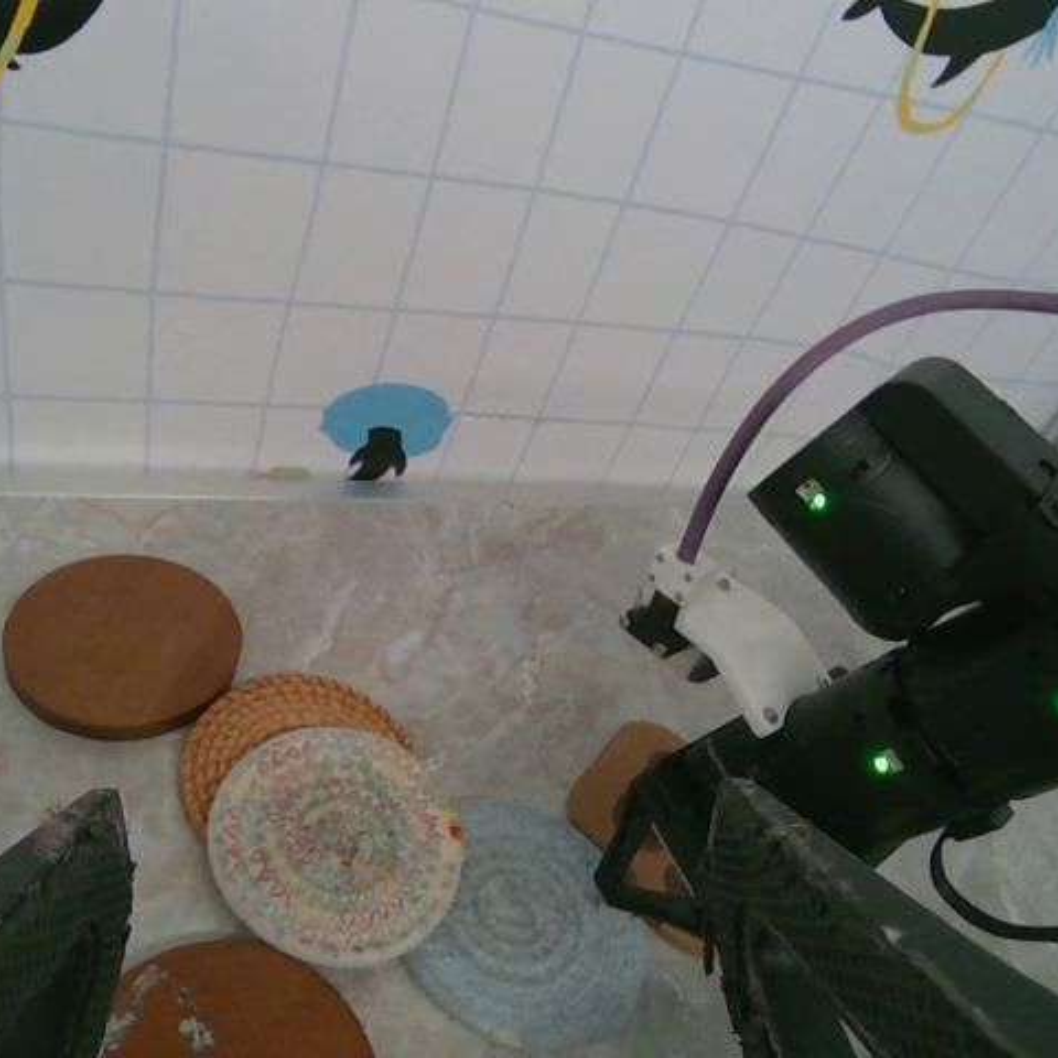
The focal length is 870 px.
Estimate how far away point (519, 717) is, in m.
0.445
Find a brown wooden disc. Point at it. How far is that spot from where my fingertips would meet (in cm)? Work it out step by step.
Where the fingertips would meet: pixel (417, 830), depth ≈ 9.6 cm
Brown wooden disc: pixel (122, 644), depth ≈ 40.6 cm
Forward = object depth − fingertip depth = 40.6 − 9.6 = 31.0 cm
Right of the fingertips ≈ -13.4 cm
Down from the fingertips ≈ 1.9 cm
Total distance = √(forward² + right² + down²) = √(31.0² + (-13.4)² + 1.9²) = 33.8 cm
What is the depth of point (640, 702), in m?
0.475
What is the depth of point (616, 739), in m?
0.444
